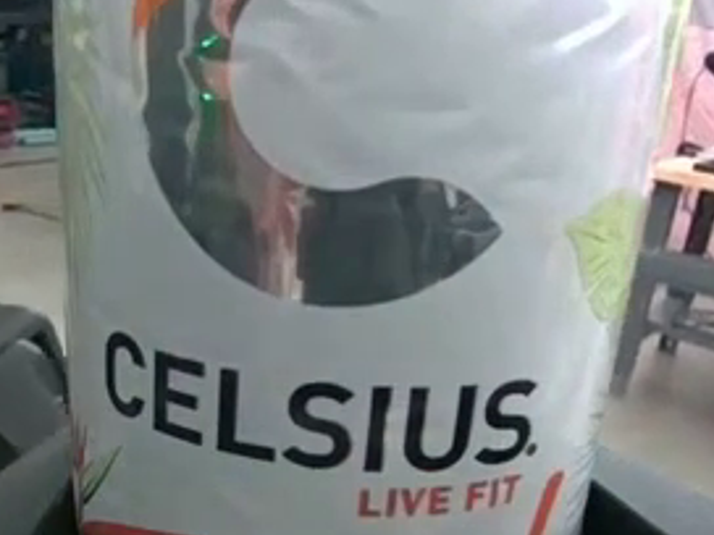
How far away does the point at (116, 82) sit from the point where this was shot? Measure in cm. 6.3 cm
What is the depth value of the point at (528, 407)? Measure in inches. 2.8 in
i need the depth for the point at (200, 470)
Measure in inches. 2.7 in
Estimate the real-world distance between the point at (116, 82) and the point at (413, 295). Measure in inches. 1.1 in
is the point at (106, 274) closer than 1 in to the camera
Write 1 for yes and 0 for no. 0
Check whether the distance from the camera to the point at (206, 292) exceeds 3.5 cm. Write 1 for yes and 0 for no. 1
